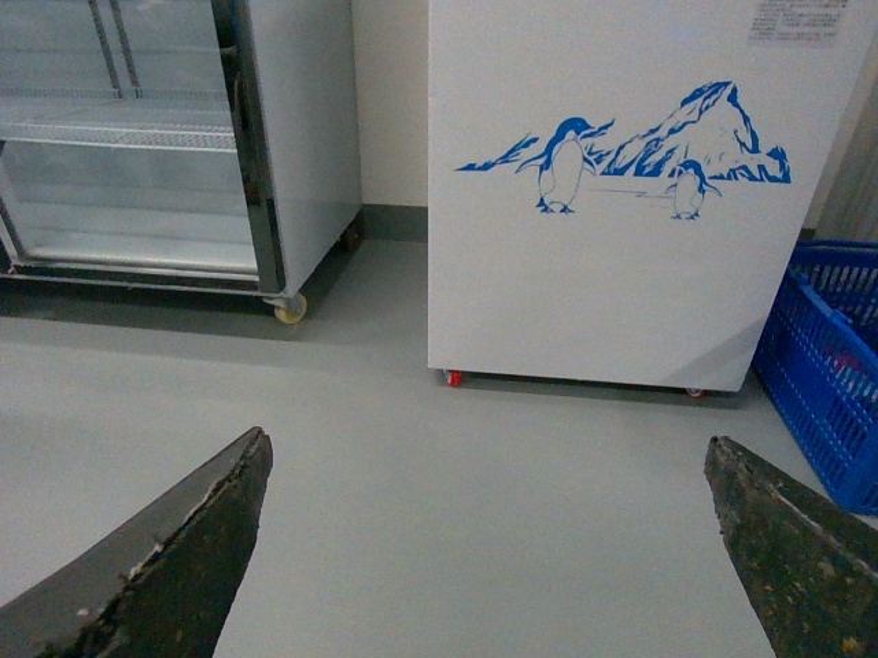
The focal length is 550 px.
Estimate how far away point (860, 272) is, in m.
0.90
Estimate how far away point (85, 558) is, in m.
0.07
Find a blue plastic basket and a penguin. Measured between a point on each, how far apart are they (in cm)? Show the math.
Blue plastic basket: pixel (815, 363), depth ≈ 76.7 cm
Penguin: pixel (563, 163), depth ≈ 69.9 cm
Offset across the image ≈ 45.5 cm
Depth offset = 76.7 − 69.9 = 6.8 cm
Total distance = √(offset across the image² + depth offset²) = √(45.5² + 6.8²) = 46.0 cm
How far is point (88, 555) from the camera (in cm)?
6.8
